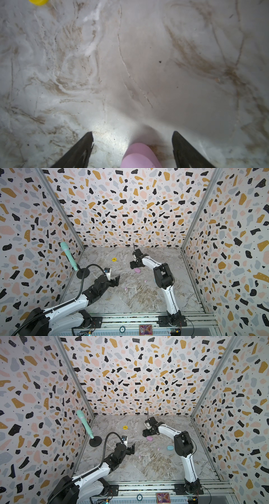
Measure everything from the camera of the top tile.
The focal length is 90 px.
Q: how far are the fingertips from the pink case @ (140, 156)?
2.5 centimeters
